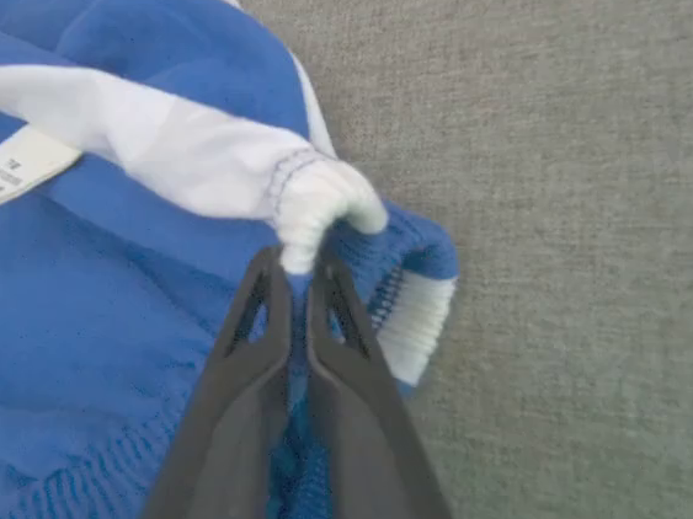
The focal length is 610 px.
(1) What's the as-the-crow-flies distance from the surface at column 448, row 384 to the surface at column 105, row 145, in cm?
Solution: Roughly 9.5 centimetres.
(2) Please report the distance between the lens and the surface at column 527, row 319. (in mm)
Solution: The depth is 118 millimetres.
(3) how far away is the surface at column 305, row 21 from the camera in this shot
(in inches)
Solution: Around 6.4 inches.
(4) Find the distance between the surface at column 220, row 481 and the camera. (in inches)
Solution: That's 2.5 inches.
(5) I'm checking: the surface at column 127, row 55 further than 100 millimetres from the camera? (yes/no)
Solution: yes
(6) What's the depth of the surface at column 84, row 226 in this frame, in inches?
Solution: Roughly 5.9 inches.
